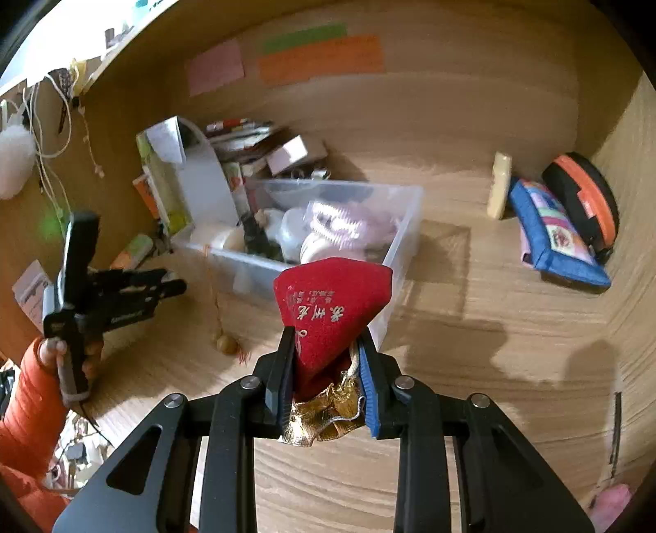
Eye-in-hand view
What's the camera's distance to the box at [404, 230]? around 0.195 metres
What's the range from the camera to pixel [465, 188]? around 0.347 metres
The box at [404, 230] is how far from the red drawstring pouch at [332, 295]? around 0.116 metres
